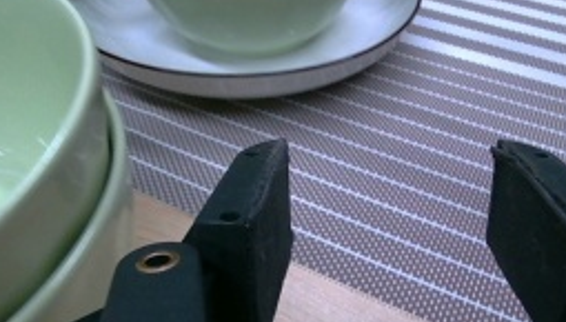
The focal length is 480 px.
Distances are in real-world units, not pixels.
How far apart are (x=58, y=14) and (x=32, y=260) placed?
0.209ft

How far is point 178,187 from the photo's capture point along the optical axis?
0.20m

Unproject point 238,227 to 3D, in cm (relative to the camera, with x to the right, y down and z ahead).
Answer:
(-0.6, 1.0, 7.2)

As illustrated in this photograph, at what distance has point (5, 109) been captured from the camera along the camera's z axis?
15.9 cm

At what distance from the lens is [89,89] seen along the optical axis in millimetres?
99

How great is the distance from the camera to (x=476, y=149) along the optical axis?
0.20 m

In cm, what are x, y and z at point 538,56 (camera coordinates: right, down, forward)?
(14.0, -5.8, 24.8)

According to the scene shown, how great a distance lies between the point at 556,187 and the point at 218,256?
0.06 m

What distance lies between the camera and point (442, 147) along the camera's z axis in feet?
0.67

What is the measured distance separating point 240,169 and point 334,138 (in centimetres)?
12.5

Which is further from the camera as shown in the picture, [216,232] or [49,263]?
[49,263]

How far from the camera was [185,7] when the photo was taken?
0.686ft

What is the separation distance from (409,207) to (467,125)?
5.8cm

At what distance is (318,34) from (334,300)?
151 millimetres

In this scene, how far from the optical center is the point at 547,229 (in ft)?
0.25

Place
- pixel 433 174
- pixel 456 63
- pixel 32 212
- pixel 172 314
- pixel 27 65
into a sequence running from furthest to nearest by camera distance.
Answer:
1. pixel 456 63
2. pixel 433 174
3. pixel 27 65
4. pixel 32 212
5. pixel 172 314

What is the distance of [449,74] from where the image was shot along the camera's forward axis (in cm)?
24.0

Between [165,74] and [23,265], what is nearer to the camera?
[23,265]

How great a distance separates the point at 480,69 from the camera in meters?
0.24

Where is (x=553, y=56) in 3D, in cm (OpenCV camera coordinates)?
(14.9, -5.8, 24.7)

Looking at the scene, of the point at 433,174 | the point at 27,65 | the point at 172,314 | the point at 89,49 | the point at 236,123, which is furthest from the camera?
the point at 236,123

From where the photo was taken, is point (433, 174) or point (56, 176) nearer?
point (56, 176)

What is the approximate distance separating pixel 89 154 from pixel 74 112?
11 millimetres
